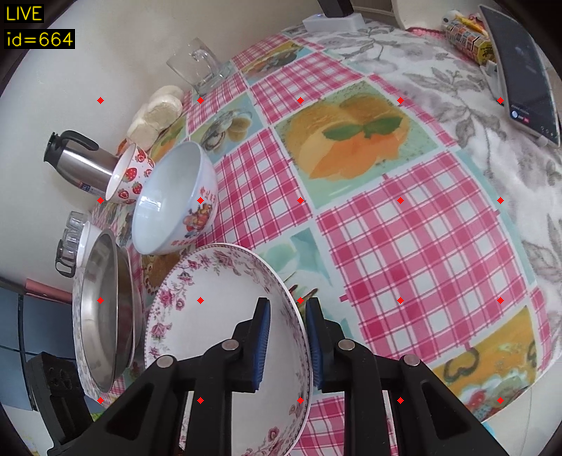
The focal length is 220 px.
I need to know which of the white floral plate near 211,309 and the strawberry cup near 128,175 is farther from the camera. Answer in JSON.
{"value": "strawberry cup"}
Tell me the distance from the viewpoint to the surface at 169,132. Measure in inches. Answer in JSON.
{"value_in": 13.5}
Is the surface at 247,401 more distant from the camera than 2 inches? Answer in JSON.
{"value": true}
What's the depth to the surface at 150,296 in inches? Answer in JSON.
{"value_in": 9.0}
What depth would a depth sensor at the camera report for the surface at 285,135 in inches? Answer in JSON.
{"value_in": 7.5}
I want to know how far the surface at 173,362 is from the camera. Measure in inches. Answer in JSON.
{"value_in": 2.6}
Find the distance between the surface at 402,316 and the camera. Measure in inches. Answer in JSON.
{"value_in": 4.4}
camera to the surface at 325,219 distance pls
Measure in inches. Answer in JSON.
{"value_in": 5.9}
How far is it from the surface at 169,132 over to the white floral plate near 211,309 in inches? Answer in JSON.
{"value_in": 14.9}
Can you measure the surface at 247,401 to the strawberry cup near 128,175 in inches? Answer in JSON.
{"value_in": 13.2}
